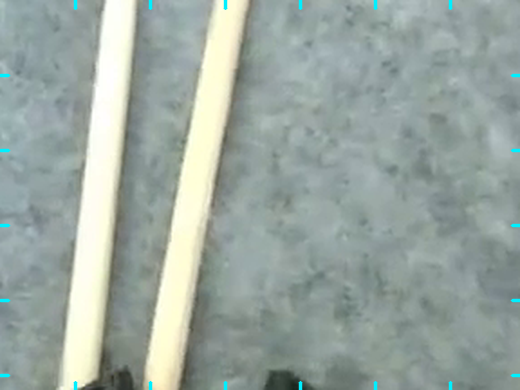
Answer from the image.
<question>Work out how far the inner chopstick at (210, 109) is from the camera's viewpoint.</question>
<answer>~14.3 cm</answer>
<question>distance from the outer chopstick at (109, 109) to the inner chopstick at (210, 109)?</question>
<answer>~1.8 cm</answer>
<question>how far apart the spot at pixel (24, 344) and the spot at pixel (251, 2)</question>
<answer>~7.5 cm</answer>
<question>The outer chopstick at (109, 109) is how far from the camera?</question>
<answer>~14.1 cm</answer>
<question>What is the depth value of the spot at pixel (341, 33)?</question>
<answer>~15.5 cm</answer>
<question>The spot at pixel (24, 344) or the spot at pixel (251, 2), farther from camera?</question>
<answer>the spot at pixel (251, 2)</answer>
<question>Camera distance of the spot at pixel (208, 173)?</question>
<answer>~13.9 cm</answer>
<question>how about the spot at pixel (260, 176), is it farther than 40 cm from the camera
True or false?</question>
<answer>false</answer>
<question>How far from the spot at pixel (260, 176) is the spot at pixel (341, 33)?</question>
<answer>~3.2 cm</answer>
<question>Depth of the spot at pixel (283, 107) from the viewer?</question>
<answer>~14.8 cm</answer>
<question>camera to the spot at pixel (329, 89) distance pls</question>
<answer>~15.1 cm</answer>
